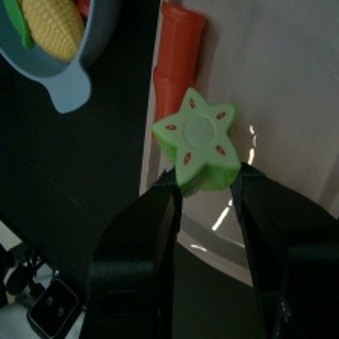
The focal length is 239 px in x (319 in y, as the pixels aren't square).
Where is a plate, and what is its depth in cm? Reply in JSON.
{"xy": [311, 73], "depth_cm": 14.9}
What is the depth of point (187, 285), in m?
0.23
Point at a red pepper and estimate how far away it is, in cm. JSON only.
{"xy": [179, 55], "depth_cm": 15.5}
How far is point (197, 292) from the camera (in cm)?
22.7
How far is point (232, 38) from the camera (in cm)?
16.2
